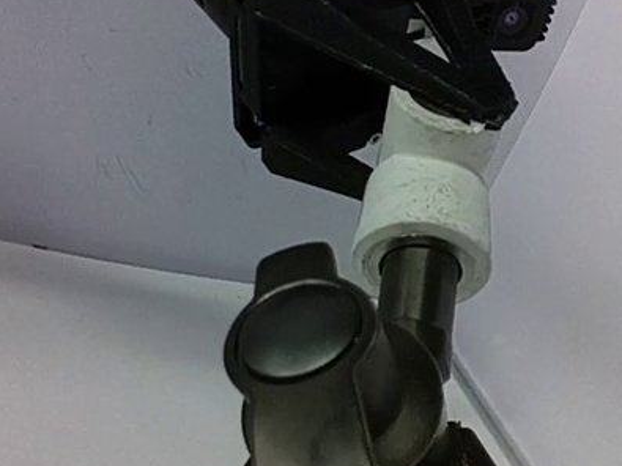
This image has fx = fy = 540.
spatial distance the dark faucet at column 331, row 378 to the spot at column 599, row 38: 70.8cm
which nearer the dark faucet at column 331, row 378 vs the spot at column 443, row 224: The dark faucet at column 331, row 378
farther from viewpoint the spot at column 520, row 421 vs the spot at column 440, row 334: The spot at column 520, row 421
